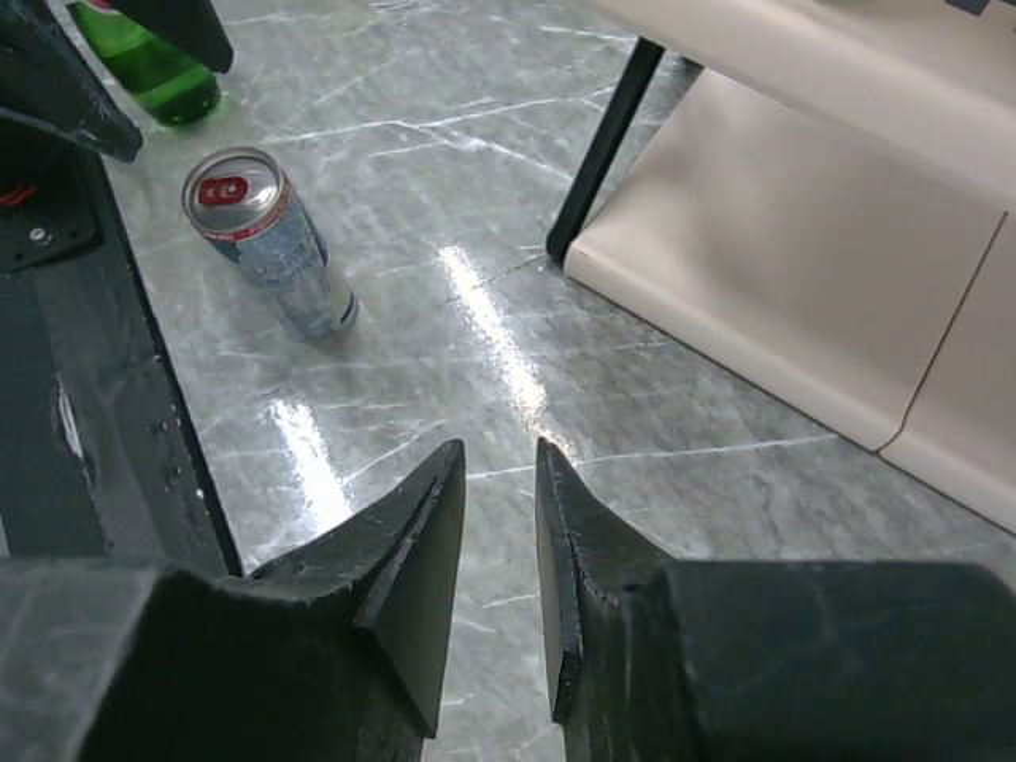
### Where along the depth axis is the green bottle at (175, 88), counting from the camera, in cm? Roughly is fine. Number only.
46

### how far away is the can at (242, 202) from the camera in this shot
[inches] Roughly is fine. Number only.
12

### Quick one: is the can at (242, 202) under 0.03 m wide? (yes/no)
No.

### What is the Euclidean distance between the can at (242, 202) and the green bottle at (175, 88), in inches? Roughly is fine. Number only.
9

